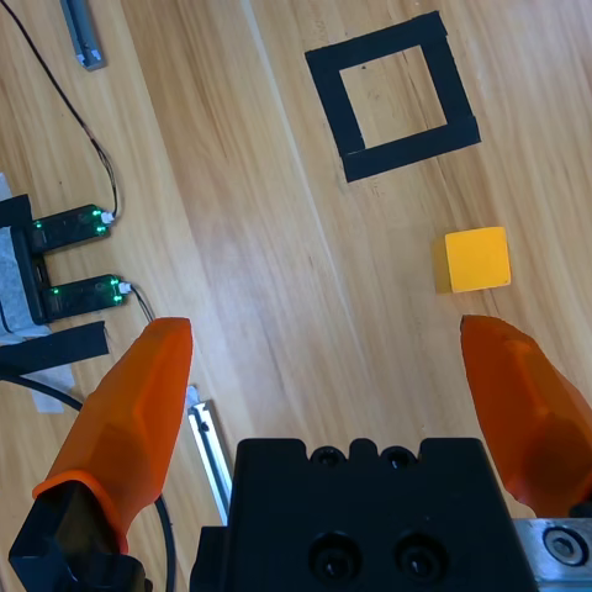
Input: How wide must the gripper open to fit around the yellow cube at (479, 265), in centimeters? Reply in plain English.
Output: For the yellow cube at (479, 265), the width is 4.0 cm.
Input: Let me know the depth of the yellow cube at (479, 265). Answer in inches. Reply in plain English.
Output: The yellow cube at (479, 265) sits 12.2 in from the camera.
